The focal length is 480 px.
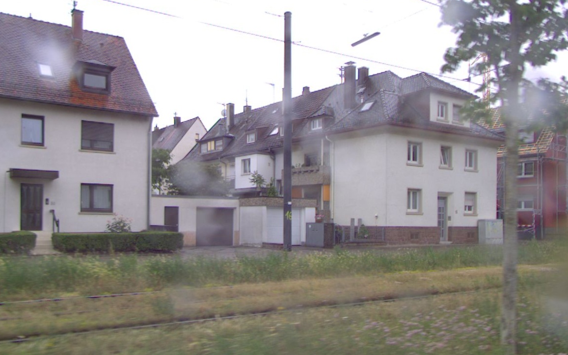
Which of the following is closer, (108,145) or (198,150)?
(108,145)

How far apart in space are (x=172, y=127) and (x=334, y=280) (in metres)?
48.9

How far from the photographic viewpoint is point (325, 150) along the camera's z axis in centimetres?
3399

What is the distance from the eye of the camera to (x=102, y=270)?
9974 millimetres

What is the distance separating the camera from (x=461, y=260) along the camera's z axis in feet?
56.7

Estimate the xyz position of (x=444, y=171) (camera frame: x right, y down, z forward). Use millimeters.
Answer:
(10065, -332, 32334)

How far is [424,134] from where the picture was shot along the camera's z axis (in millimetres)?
31289

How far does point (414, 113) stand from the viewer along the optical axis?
31.8 m

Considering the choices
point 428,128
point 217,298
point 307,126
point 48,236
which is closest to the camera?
point 217,298

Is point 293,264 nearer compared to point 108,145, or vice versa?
point 293,264

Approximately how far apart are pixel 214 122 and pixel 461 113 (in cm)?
2526

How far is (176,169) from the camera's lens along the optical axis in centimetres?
3120

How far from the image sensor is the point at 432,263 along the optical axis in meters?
16.4

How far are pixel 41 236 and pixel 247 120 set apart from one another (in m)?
28.1

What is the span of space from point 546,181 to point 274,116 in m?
23.3

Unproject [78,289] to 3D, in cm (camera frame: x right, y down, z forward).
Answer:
(-414, 216, 923)

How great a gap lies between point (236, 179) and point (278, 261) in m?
25.0

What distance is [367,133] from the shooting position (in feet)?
98.3

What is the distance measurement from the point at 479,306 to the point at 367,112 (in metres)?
24.9

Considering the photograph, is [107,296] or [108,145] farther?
[108,145]

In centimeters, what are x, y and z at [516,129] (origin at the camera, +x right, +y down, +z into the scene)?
(192, -37, 436)

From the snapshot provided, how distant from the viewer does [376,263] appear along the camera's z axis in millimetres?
14943

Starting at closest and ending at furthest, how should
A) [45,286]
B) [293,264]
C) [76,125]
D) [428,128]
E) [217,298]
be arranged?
[217,298] → [45,286] → [293,264] → [76,125] → [428,128]
